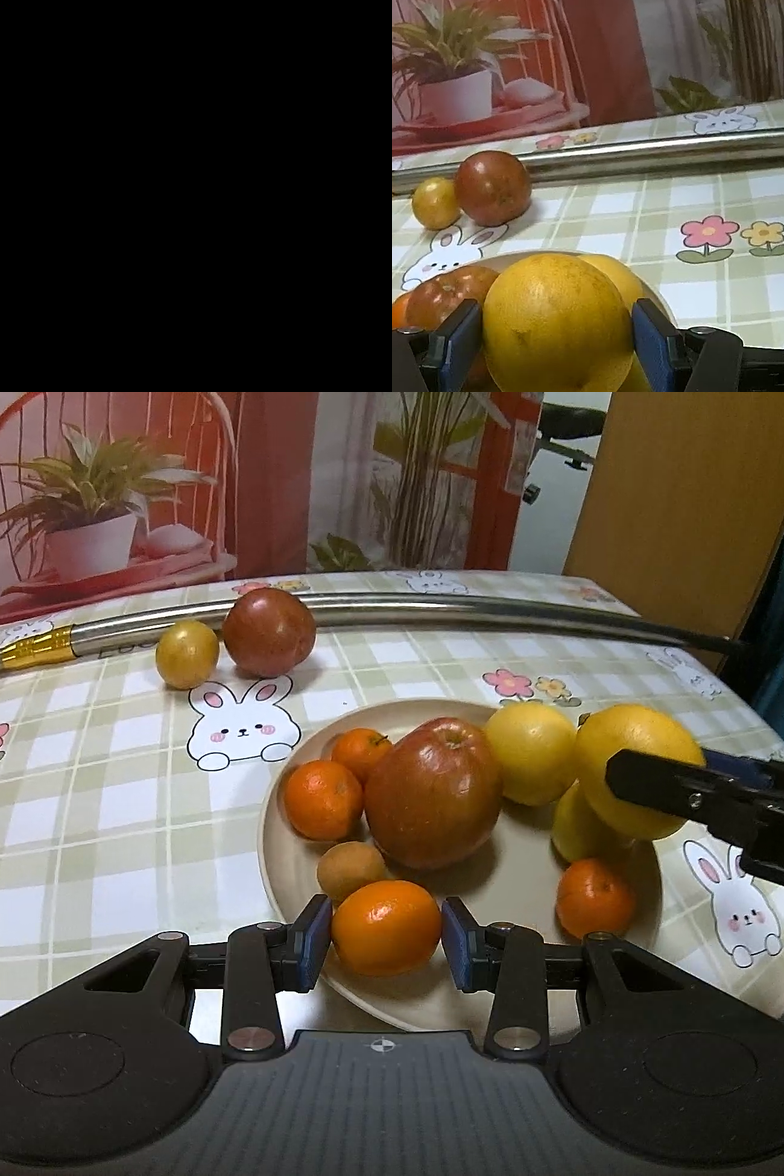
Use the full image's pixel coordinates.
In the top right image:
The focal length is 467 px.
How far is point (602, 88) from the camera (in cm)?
76.7
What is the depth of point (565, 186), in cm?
44.8
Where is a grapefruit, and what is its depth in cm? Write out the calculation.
Location: (557, 332)
Endpoints: (482, 336), (631, 333)
Size in the image = √((631 - 482)² + (336 - 333)²) = 149 px
True size ≈ 4.0 cm
Distance from the camera = focal length · true size / size in the image = 467 · 4.0 / 149 = 12.5 cm
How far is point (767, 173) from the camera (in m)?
0.37
